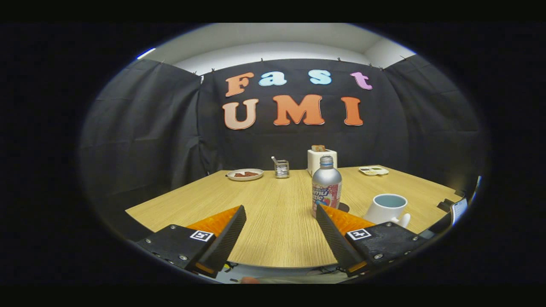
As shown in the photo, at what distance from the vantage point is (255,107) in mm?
913

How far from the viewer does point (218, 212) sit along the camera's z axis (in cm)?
34.6

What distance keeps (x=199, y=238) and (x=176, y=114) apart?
1.122 meters

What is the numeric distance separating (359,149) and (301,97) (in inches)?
22.53

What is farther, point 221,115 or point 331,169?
point 221,115

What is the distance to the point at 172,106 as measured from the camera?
0.762 metres

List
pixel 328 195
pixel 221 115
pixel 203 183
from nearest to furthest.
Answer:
1. pixel 328 195
2. pixel 203 183
3. pixel 221 115

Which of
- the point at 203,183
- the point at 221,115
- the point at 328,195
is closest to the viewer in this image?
the point at 328,195

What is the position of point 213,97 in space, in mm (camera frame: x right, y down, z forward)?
(-507, -585, 958)

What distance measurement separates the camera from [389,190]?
1.251 feet

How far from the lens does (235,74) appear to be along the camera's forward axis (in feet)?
2.964

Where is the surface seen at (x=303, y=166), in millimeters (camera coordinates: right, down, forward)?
(186, 59, 923)

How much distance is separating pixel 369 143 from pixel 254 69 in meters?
1.067

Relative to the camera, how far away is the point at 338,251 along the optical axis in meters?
0.077

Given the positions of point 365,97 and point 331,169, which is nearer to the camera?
point 331,169

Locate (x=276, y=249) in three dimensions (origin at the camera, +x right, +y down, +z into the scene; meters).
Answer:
(0.001, 0.186, 0.202)

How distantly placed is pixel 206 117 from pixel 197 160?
0.414 m

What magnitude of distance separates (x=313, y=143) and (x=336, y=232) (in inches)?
33.13

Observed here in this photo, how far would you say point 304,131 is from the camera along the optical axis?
885 mm

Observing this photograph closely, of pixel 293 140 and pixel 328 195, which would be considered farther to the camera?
pixel 293 140

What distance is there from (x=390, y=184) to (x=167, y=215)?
0.809 meters

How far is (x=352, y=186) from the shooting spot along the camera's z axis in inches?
19.58

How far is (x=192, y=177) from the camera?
38.10 inches
